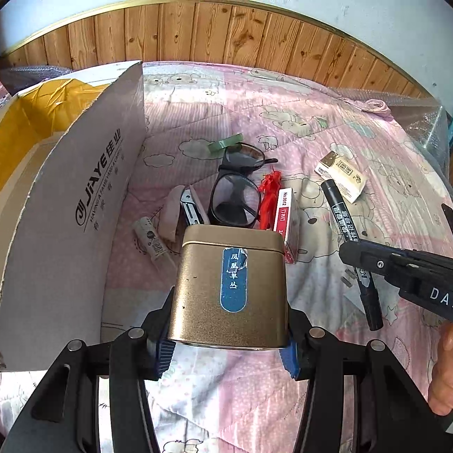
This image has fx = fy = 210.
Determine the physical width of the gold square metal tea tin at column 230, row 286. Tell me briefly.
Measured across, the gold square metal tea tin at column 230, row 286 comes to 4.3 cm.
From where this photo was taken, how far away is the black marker at column 368, row 293? Tell me briefly.
The black marker at column 368, row 293 sits 13.8 cm from the camera.
